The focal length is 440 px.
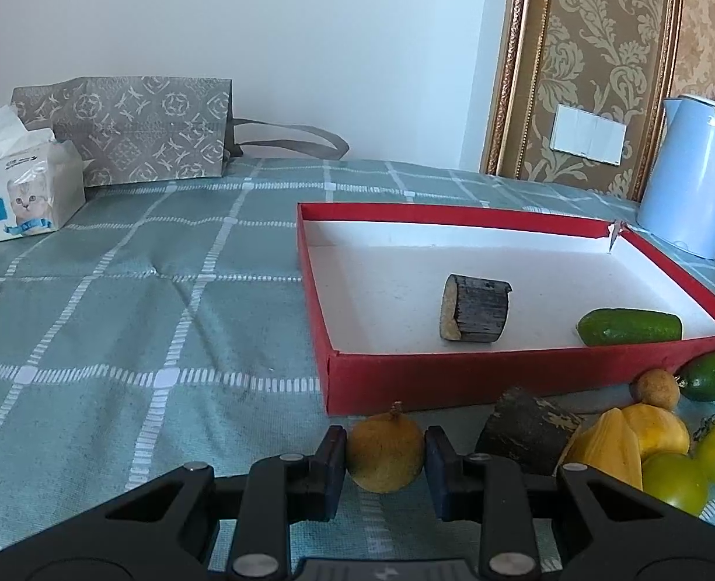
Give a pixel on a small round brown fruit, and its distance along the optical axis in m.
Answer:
[654,390], 0.190 m

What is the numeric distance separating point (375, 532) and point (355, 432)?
3.6 cm

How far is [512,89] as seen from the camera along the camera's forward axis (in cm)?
66.7

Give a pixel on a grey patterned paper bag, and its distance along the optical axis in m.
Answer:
(144, 130), 0.436 m

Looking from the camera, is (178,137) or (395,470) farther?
(178,137)

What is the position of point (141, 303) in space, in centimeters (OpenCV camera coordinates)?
(-13.3, 0.5, 24.7)

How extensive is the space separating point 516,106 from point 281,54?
41.9 cm

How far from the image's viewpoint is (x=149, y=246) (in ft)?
1.050

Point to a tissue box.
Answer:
[10,189]

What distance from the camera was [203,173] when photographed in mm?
462

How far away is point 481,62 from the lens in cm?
70.7

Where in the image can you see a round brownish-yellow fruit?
(386, 453)

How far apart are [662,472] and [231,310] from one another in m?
0.236

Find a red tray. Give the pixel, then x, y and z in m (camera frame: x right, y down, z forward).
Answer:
(447, 379), at (0.038, 0.037, 0.180)

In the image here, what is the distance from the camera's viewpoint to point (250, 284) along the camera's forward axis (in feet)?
0.917

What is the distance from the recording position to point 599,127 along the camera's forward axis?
2.362 ft

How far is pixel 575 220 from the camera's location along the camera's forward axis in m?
0.386

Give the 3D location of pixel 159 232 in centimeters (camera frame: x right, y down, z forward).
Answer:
(-17.0, -5.3, 34.8)

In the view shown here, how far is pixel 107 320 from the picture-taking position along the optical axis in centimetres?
22.9

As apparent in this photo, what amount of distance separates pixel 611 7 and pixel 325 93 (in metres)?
0.585

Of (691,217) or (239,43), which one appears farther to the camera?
(239,43)

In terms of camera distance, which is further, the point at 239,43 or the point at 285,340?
the point at 239,43

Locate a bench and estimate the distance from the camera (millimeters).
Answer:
[97, 317], 232 millimeters
